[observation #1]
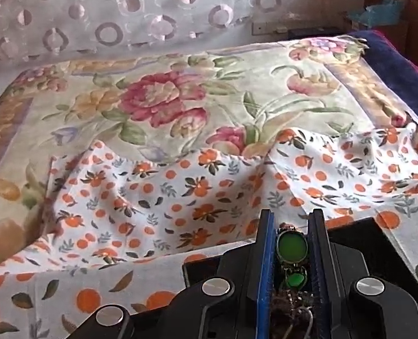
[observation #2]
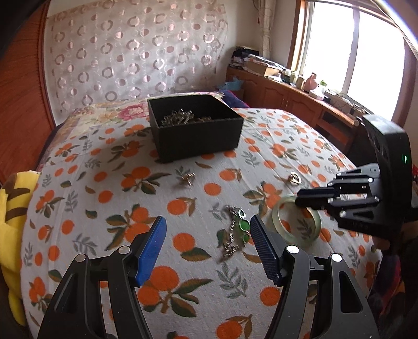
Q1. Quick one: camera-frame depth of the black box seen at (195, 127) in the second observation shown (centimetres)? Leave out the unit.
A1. 20.0

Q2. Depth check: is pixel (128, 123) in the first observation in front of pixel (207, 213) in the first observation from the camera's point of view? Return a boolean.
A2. False

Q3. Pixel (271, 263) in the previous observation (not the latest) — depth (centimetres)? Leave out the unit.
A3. 10.0

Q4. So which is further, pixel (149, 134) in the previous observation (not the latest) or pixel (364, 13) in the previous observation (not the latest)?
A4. pixel (364, 13) in the previous observation (not the latest)

